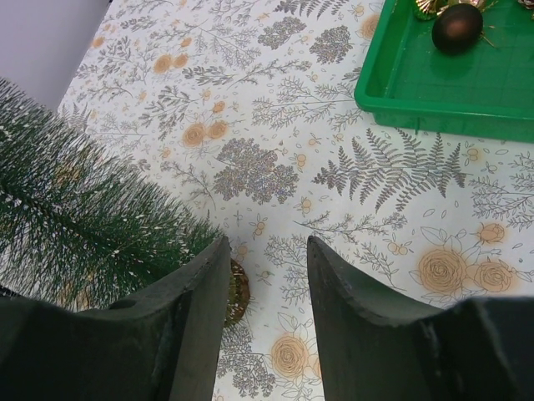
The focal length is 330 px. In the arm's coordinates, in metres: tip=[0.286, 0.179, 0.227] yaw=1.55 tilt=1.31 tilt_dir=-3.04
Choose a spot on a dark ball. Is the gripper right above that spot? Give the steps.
Dark ball: pixel (456, 29)
Spot straight below the gripper: (354, 300)
Offset right in the image ≈ 0.143 m
Offset up in the image ≈ 0.255 m
Image right, in the arm's axes = (cos(yaw), sin(yaw)) = (cos(1.55), sin(1.55)) = (0.021, 1.000)
Image up, in the arm's axes = (-sin(yaw), cos(yaw)) = (-1.000, 0.021)
Move = offset right · image right + offset up · image up = 0.143 · (0.021, 1.000) + 0.255 · (-1.000, 0.021) = (-0.252, 0.148) m
Target = tip + move = (0.286, 0.179) + (-0.252, 0.148) = (0.034, 0.327) m
Length of the move = √((-0.252)² + 0.148²) = 0.292 m
Lined up (within 0.02 m)? 0.292 ≥ 0.02, so no
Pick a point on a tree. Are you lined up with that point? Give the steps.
Tree: pixel (92, 233)
Spot straight below the gripper: (354, 300)
Offset right in the image ≈ -0.139 m
Offset up in the image ≈ 0.029 m
Image right, in the arm's axes = (cos(yaw), sin(yaw)) = (cos(1.55), sin(1.55)) = (0.021, 1.000)
Image up, in the arm's axes = (-sin(yaw), cos(yaw)) = (-1.000, 0.021)
Move = offset right · image right + offset up · image up = -0.139 · (0.021, 1.000) + 0.029 · (-1.000, 0.021) = (-0.032, -0.138) m
Target = tip + move = (0.286, 0.179) + (-0.032, -0.138) = (0.254, 0.041) m
Length of the move = √((-0.032)² + (-0.138)²) = 0.142 m
Lined up (within 0.02 m)? 0.142 ≥ 0.02, so no
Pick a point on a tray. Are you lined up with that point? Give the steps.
Tray: pixel (477, 93)
Spot straight below the gripper: (354, 300)
Offset right in the image ≈ 0.153 m
Offset up in the image ≈ 0.200 m
Image right, in the arm's axes = (cos(yaw), sin(yaw)) = (cos(1.55), sin(1.55)) = (0.021, 1.000)
Image up, in the arm's axes = (-sin(yaw), cos(yaw)) = (-1.000, 0.021)
Move = offset right · image right + offset up · image up = 0.153 · (0.021, 1.000) + 0.200 · (-1.000, 0.021) = (-0.197, 0.157) m
Target = tip + move = (0.286, 0.179) + (-0.197, 0.157) = (0.089, 0.336) m
Length of the move = √((-0.197)² + 0.157²) = 0.252 m
Lined up (within 0.02 m)? 0.252 ≥ 0.02, so no
